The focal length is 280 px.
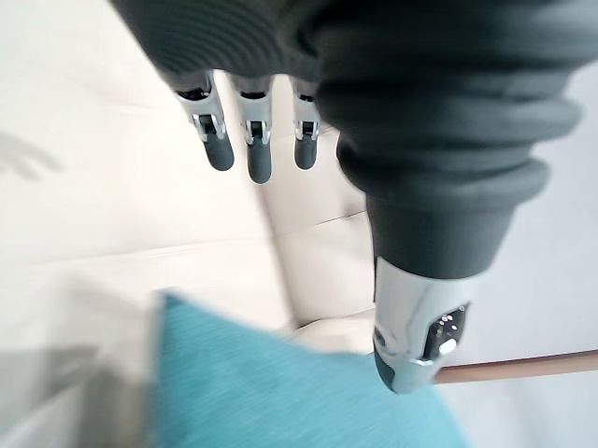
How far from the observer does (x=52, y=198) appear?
22.7 centimetres

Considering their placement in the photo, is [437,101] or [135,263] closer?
[437,101]

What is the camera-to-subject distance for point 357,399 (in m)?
0.173

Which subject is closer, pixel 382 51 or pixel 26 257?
pixel 382 51

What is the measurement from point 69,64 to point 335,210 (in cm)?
44.8

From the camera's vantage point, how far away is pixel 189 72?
0.277ft

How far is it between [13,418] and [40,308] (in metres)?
0.068

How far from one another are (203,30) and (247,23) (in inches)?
0.46

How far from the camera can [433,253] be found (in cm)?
6.1

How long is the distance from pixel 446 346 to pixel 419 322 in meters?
0.014

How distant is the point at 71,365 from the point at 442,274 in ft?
0.848

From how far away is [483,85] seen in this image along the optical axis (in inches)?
1.68

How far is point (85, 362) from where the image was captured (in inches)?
8.31

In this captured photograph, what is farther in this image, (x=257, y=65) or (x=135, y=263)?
(x=135, y=263)

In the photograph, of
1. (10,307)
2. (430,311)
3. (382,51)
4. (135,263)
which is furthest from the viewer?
(135,263)

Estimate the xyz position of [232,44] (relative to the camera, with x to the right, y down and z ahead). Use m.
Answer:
(-0.018, -0.045, 0.068)

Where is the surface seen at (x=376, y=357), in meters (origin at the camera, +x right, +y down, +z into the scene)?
(0.023, 0.042, 0.093)

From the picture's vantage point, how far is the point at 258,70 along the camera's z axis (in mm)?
76

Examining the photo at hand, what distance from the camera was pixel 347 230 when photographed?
58.6 centimetres

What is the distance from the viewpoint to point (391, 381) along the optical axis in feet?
0.300

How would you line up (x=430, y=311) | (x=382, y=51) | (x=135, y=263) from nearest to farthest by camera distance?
(x=382, y=51) → (x=430, y=311) → (x=135, y=263)

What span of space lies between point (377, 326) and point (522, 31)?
0.072 metres

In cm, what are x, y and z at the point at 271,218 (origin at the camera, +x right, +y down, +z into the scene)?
(-7.3, -2.6, 58.5)
